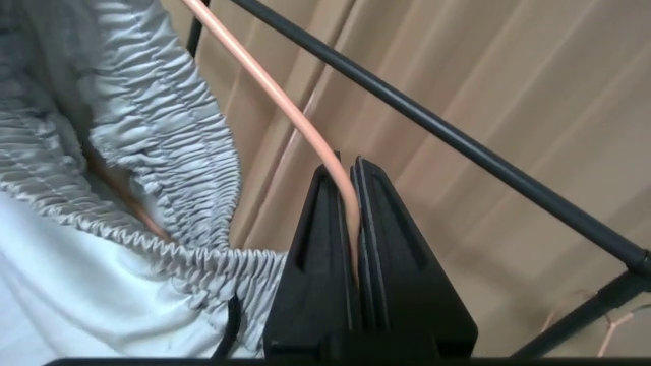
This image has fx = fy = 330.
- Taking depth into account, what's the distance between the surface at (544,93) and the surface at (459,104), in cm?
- ~14 cm.
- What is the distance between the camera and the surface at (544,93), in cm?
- ~58 cm.
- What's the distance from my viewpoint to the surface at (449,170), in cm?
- ~71 cm.
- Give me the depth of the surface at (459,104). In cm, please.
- ~65 cm.
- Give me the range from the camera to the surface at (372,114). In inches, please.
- ~28 in.
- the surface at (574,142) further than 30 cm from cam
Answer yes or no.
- Yes.
